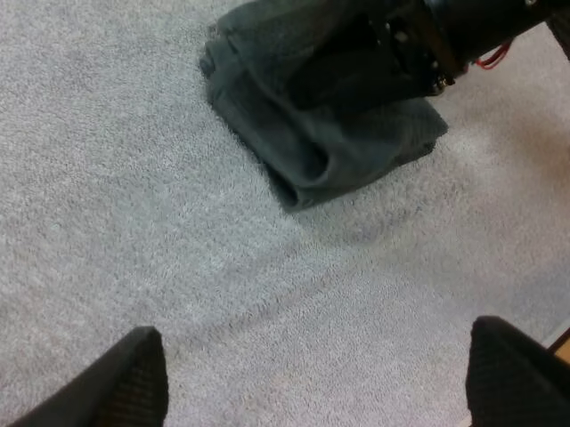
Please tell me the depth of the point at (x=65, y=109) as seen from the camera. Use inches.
Roughly 12.6 inches.
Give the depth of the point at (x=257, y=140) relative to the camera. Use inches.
Somewhere near 14.2 inches.
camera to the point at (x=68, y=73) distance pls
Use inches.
Roughly 12.9 inches.
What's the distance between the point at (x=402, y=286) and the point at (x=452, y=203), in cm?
Best guess: 9.3 centimeters.
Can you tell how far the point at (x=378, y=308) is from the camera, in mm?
The camera is 370 millimeters from the point at (x=378, y=308).
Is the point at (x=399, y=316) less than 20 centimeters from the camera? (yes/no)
no
